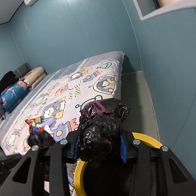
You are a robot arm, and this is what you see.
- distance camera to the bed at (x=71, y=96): 0.7 metres
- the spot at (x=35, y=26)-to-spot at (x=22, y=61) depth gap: 0.6 metres
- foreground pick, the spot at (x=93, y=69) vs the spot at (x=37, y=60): the spot at (x=93, y=69)
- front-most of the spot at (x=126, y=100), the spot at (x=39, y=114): the spot at (x=39, y=114)
